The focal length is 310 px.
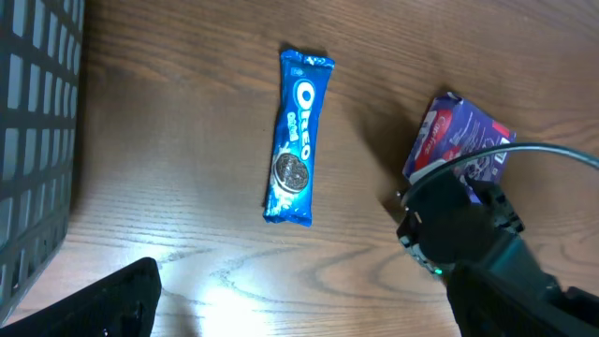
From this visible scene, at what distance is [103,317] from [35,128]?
167 mm

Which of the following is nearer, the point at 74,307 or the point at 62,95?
the point at 74,307

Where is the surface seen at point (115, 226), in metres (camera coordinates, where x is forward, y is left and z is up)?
(0.318, 0.196, -0.060)

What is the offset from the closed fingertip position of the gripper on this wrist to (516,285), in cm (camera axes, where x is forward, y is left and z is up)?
(9.7, -13.8, -4.0)

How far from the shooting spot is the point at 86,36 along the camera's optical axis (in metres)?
0.29

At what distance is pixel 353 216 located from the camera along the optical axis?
40.9 centimetres

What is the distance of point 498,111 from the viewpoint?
475 mm

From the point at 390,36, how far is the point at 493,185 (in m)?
0.23

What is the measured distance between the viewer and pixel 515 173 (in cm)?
50.0

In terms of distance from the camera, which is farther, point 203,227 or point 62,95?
point 203,227

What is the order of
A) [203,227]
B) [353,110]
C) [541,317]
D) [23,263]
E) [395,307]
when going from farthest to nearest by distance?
[395,307]
[353,110]
[203,227]
[23,263]
[541,317]

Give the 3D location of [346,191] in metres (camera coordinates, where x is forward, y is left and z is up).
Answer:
(0.402, -0.059, -0.029)

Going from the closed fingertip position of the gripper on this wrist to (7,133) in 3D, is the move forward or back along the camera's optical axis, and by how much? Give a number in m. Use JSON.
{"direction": "forward", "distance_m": 0.049}

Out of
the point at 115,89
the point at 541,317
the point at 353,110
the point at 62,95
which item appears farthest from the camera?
the point at 353,110

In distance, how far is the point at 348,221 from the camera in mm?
408

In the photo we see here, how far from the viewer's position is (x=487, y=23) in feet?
1.48

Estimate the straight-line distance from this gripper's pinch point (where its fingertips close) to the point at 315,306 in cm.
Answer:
34.4

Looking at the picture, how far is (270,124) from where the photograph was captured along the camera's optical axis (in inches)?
14.20

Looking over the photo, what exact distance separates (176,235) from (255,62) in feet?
0.71

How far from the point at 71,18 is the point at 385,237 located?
416mm

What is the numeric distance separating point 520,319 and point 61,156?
0.999 ft

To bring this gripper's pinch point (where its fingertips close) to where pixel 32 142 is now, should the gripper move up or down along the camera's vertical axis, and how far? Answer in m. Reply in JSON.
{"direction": "up", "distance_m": 0.049}

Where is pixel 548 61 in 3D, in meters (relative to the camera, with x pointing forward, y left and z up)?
(0.502, -0.413, 0.181)

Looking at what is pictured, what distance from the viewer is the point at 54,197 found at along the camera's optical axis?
0.773 ft

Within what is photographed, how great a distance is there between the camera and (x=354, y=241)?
1.357 feet

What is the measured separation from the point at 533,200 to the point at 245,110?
1.673 feet

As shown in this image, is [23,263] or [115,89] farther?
[115,89]
